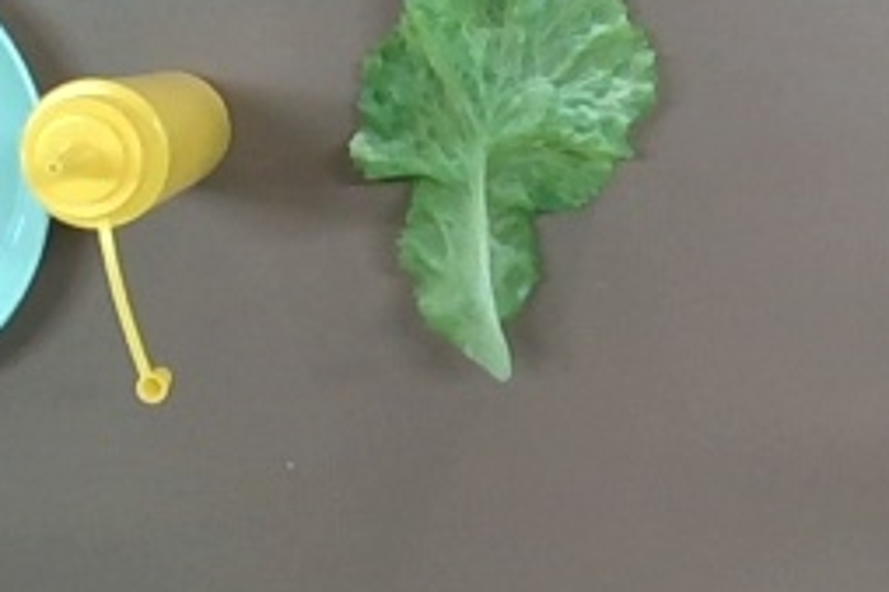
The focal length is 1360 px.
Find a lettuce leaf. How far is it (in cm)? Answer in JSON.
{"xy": [498, 127], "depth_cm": 54.6}
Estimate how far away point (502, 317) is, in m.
0.57
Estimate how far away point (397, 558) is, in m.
0.60
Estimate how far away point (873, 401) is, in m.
0.59
